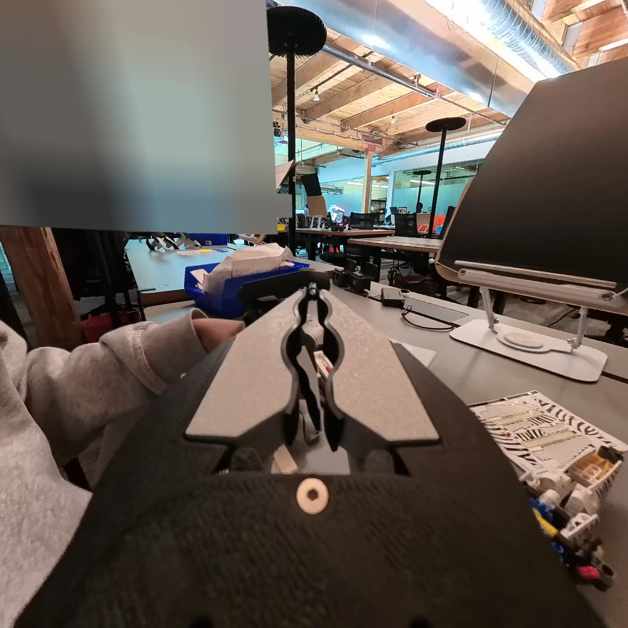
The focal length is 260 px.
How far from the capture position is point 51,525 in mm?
190

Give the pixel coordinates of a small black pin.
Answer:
(312,288)

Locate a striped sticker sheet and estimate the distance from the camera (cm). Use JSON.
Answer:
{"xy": [530, 431], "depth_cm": 31.1}

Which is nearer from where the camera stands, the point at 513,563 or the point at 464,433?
the point at 513,563

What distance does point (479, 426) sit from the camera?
0.07 meters

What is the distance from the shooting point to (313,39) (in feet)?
4.88

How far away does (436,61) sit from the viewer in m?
2.92

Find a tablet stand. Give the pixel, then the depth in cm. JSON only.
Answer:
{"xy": [530, 346], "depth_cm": 49.3}

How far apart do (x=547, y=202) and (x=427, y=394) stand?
21.14 inches

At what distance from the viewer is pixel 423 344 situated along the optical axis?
0.52 meters

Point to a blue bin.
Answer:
(217, 292)

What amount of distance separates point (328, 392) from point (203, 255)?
5.002 feet

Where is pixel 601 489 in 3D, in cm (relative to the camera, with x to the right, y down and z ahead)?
(21.1, 12.9, 19.3)

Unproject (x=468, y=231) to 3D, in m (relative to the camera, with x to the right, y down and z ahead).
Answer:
(0.299, -0.159, 0.510)

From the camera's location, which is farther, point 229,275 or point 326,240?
point 326,240

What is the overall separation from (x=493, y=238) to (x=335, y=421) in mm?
538

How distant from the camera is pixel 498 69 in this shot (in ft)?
11.57

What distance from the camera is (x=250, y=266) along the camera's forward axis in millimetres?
633

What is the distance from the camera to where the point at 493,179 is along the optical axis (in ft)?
1.66

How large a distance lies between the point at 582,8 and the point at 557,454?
16.896ft

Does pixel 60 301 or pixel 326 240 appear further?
pixel 326 240
